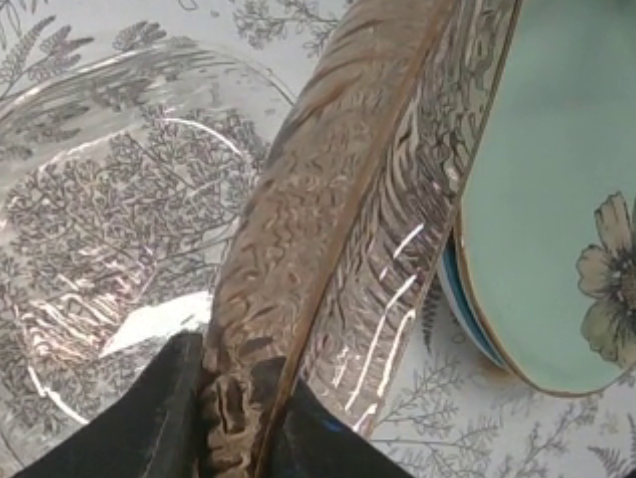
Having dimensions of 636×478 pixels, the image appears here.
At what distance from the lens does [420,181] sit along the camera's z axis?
0.514ft

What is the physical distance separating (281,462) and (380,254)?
71 millimetres

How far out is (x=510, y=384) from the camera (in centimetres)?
40.0

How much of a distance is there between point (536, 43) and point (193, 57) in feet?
0.568

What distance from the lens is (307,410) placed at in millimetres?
105

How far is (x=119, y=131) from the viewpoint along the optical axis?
0.838 feet

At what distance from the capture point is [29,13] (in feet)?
0.767

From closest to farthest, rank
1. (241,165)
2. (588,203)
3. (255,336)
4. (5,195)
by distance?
1. (255,336)
2. (5,195)
3. (241,165)
4. (588,203)

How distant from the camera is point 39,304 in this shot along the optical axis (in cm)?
23.9

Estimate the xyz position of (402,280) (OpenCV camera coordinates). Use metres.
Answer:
(0.016, 0.008, 0.158)

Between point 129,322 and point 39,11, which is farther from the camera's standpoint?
point 129,322

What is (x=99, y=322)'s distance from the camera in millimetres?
252

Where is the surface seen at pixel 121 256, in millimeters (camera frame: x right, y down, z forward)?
(-66, 6, 257)

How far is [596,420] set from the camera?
45.4 cm

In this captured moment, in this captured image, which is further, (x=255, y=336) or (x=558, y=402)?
(x=558, y=402)

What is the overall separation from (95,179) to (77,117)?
2.1 centimetres

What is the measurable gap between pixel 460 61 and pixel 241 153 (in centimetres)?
14.4

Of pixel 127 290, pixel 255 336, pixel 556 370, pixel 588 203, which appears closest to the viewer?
pixel 255 336

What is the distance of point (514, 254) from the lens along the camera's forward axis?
0.372m

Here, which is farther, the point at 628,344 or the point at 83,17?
the point at 628,344

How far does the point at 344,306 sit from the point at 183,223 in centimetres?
13.6

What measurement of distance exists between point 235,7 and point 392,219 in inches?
6.24

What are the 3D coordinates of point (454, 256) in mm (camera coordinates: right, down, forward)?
(55, 7, 330)
